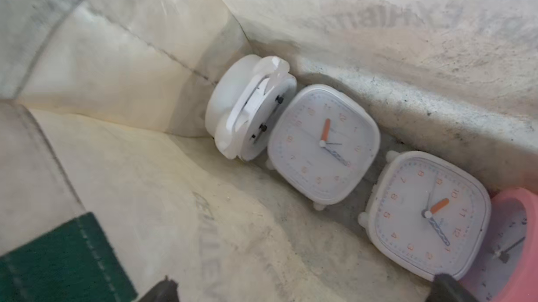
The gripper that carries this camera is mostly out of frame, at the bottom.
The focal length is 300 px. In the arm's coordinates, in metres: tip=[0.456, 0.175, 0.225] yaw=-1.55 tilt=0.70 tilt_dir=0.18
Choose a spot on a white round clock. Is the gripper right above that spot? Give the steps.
White round clock: pixel (425, 218)
Where the gripper would land: (333, 234)
Gap right in the image: about 0.079 m
Gap up in the image: about 0.014 m
Image right, in the arm's axes = (cos(yaw), sin(yaw)) = (cos(-1.55), sin(-1.55)) = (0.021, -1.000)
Image up, in the arm's axes = (-sin(yaw), cos(yaw)) = (1.000, 0.021)
Move = gap right * image right + gap up * image up = 0.079 * (0.021, -1.000) + 0.014 * (1.000, 0.021) = (0.016, -0.079) m
Goal = tip + move = (0.456, 0.175) + (0.016, -0.079) = (0.472, 0.096) m
Distance to move = sqrt(0.016^2 + (-0.079)^2) = 0.081 m
Lined up (within 0.02 m)? 0.081 >= 0.02, so no
